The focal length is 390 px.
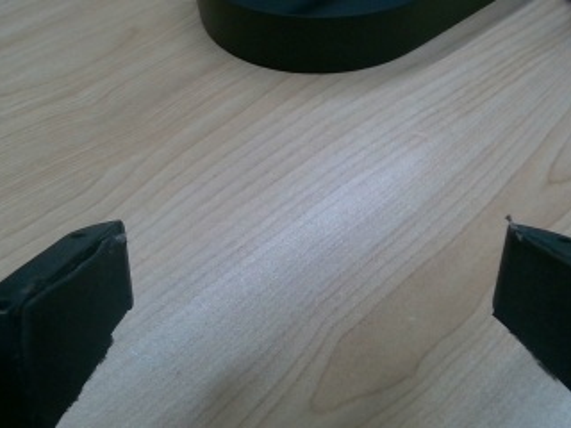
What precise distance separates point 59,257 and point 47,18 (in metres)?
0.24

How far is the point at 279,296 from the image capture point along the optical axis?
0.449ft

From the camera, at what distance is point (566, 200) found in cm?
15.3

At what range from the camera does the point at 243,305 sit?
13.6 cm

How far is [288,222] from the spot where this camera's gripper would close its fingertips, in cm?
4.0

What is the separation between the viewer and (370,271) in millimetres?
140

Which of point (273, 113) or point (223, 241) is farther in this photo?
point (273, 113)

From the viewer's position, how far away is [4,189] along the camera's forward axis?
6.65 inches

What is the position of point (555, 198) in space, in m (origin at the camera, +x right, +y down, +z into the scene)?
(0.106, -0.006, 0.154)

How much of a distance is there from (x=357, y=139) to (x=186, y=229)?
0.08 meters

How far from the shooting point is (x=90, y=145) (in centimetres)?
18.1

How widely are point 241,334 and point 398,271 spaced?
0.06m

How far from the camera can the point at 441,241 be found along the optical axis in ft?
0.48

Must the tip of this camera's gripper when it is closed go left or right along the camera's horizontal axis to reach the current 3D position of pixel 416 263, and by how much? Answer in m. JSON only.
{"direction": "right", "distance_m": 0.041}

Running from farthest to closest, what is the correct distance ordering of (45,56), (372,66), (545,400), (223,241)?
(45,56)
(372,66)
(223,241)
(545,400)

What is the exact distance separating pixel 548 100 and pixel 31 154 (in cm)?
24.5

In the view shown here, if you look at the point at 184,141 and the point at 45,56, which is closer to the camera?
the point at 184,141

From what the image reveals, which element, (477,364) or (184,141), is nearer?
(477,364)

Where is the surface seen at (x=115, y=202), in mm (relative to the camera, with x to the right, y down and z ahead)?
(-72, -5, 162)

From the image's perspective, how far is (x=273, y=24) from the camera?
0.18 m

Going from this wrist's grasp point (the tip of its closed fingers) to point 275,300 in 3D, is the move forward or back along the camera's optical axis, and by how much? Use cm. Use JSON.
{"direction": "forward", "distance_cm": 2.3}

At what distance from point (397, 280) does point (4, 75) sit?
235 mm

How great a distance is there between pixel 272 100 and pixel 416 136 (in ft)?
0.23

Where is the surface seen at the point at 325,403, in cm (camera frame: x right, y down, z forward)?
(1.2, 5.8, 11.8)

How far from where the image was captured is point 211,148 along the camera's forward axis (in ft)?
0.58

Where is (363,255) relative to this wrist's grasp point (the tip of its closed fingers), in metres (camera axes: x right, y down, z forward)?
(0.022, 0.008, 0.030)

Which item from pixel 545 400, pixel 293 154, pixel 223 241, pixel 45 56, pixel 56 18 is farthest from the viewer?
pixel 56 18
